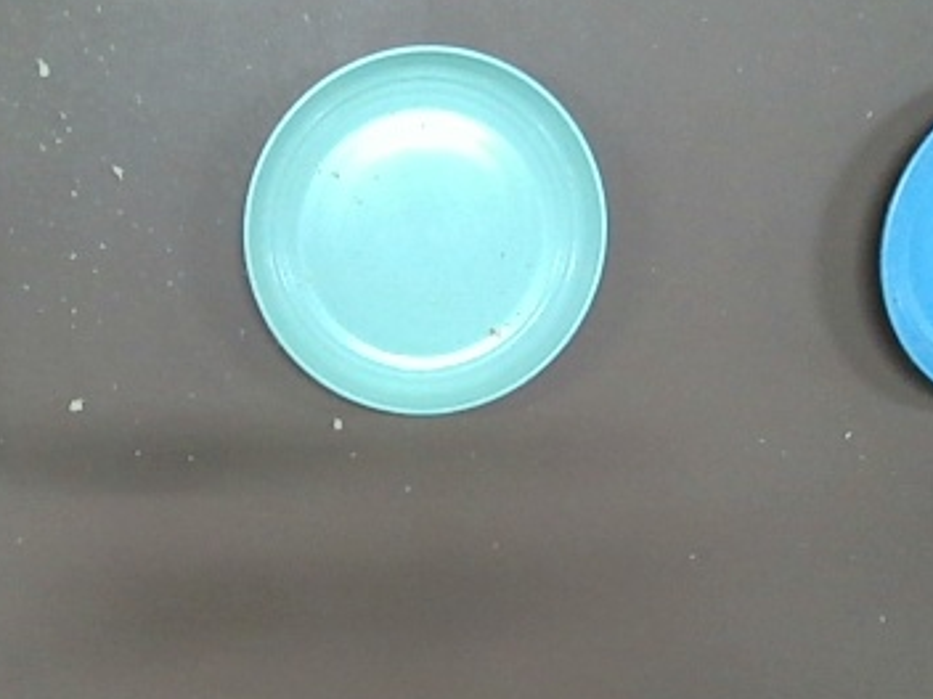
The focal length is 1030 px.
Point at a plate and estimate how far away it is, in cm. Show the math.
Location: (428, 197)
Edges: (425, 48), (425, 414)
Size in pixels = 414 - 48 = 366 px
Real size ≈ 19.8 cm
Distance = focal length * real size / size in pixels = 1030 * 19.8 / 366 = 55.7 cm
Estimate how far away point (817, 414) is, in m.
0.621
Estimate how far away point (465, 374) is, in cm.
59.2
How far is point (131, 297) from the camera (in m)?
0.581
